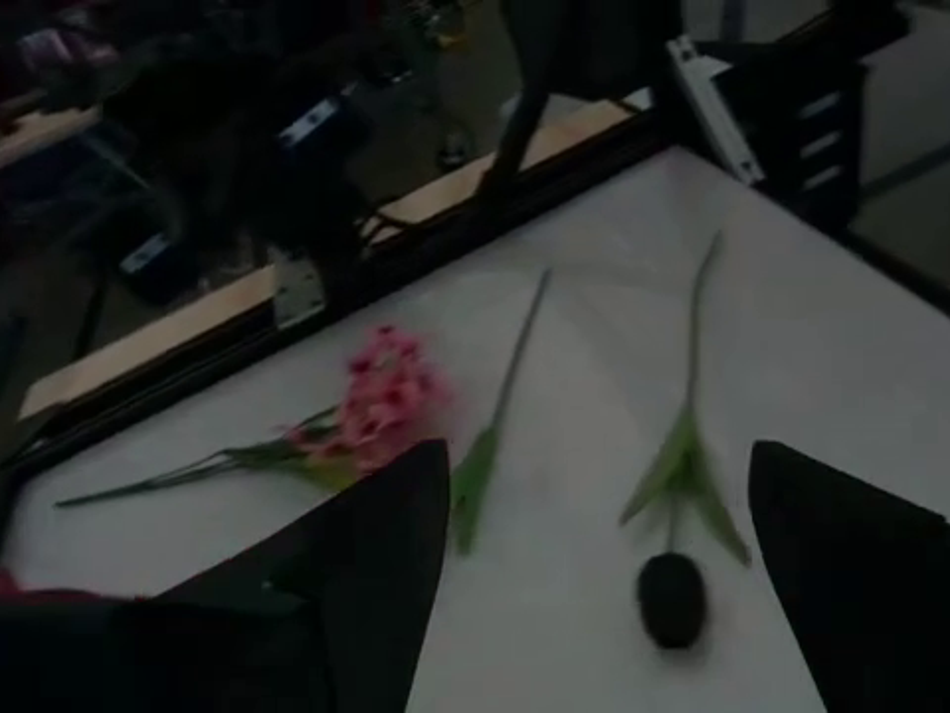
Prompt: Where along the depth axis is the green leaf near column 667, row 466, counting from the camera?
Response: That's 0.391 metres.

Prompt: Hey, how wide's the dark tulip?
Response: About 0.034 metres, judging by the image.

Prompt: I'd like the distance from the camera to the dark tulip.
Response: Looks like 0.324 metres.

